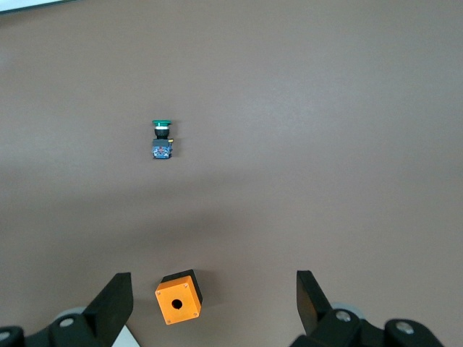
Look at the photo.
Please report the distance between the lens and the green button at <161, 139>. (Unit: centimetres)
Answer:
approx. 56.7 centimetres
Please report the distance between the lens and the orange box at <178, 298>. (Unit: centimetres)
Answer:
approx. 57.4 centimetres
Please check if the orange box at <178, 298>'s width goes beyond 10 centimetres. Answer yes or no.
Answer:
no
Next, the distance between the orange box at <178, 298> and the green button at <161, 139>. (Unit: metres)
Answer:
approx. 0.327 metres
